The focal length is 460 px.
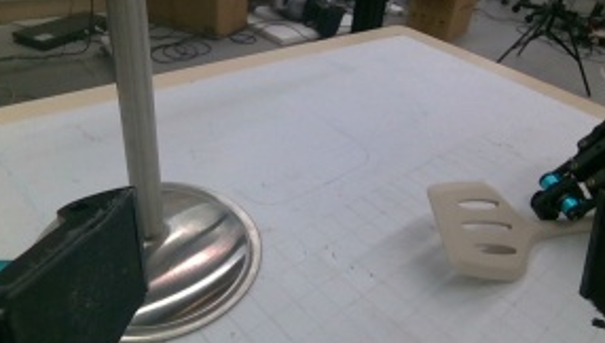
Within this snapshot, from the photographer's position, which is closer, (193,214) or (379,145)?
(193,214)

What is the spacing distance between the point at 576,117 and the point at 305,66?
35.9 cm

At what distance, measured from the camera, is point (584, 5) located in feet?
11.383

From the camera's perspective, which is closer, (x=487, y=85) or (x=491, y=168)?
(x=491, y=168)

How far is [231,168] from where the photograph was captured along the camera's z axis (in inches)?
15.99

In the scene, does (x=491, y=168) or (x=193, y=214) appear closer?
(x=193, y=214)

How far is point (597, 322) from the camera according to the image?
0.989 feet

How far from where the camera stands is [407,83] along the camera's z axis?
0.607 meters

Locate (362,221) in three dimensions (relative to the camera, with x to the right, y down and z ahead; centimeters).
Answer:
(4.8, 4.0, 36.5)

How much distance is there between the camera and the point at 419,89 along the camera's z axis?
1.951ft

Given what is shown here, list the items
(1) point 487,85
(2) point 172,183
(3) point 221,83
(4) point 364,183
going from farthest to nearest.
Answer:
(1) point 487,85
(3) point 221,83
(4) point 364,183
(2) point 172,183

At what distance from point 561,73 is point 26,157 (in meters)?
2.886

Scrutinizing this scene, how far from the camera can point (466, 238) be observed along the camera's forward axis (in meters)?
0.330

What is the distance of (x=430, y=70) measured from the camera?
25.59 inches

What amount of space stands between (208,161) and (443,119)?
27.9cm

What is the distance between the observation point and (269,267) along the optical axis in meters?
0.315

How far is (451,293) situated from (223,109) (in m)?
0.301

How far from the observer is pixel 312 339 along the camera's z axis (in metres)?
0.271

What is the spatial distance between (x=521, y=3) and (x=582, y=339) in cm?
360.3

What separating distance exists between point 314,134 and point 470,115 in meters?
0.210

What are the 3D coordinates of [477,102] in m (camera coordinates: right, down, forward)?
(0.224, -0.088, 0.583)

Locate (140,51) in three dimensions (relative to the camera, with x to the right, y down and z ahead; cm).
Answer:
(-8.2, -6.1, 23.7)

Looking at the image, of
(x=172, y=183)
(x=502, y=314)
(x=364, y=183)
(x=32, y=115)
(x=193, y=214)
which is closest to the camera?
(x=502, y=314)
